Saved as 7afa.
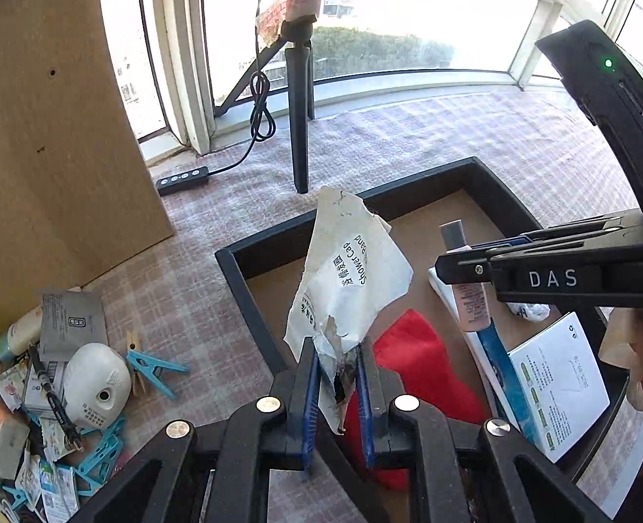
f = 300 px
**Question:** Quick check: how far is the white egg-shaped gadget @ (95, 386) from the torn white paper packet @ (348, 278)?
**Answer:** About 19.3cm.

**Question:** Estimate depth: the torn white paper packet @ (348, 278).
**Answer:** About 10.1cm.

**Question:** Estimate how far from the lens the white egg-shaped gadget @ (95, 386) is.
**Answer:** About 15.1cm.

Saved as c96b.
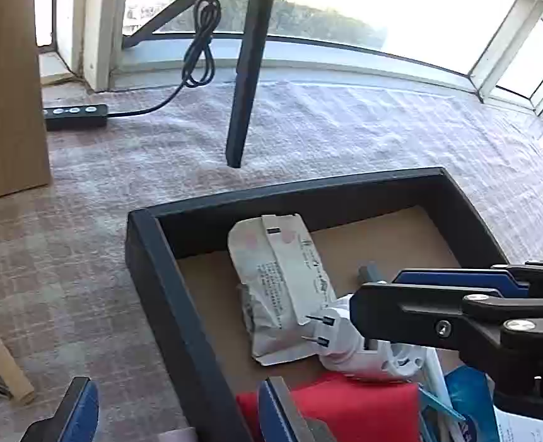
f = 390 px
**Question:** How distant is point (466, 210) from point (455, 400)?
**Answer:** About 18.8cm.

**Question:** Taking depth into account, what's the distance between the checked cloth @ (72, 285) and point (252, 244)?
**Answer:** About 10.9cm.

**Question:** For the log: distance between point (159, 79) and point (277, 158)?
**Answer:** About 14.0cm.

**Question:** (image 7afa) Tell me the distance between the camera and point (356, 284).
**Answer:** About 9.9cm.

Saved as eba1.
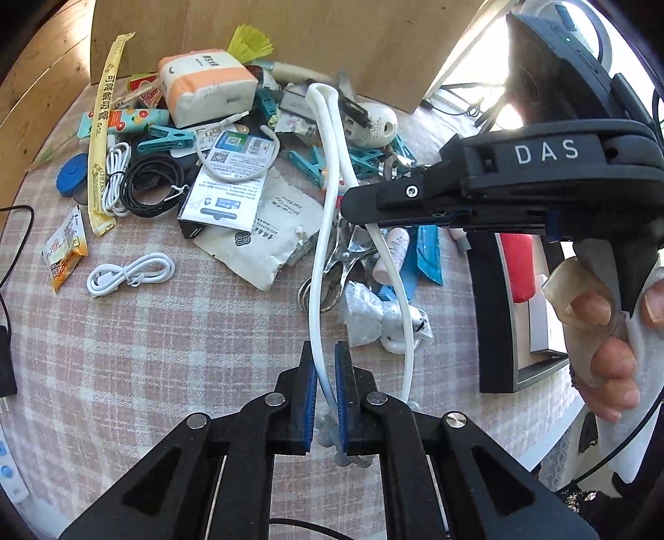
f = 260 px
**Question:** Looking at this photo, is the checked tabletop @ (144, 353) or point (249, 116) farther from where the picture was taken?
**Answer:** Point (249, 116).

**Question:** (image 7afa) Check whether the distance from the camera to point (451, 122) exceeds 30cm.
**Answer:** Yes.

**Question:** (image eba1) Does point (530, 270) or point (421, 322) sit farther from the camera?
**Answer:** Point (530, 270).

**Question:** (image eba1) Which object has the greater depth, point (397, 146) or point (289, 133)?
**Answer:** Point (397, 146).

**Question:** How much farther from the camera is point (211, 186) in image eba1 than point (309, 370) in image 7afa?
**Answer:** 7.3cm.

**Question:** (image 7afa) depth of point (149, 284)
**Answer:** About 24.7cm.

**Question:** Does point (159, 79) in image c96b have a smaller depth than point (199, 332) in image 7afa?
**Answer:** No.

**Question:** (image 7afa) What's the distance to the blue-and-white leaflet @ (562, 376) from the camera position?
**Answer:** About 18.6cm.

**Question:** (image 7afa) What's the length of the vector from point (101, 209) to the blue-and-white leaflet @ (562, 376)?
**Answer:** About 43.3cm.

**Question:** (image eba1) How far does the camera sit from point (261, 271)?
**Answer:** About 16.6cm.

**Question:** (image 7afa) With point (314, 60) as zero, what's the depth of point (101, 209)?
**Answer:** About -16.3cm.

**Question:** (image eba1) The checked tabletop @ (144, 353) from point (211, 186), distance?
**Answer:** About 12.9cm.

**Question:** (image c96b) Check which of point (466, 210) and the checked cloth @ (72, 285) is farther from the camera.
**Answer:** Point (466, 210).

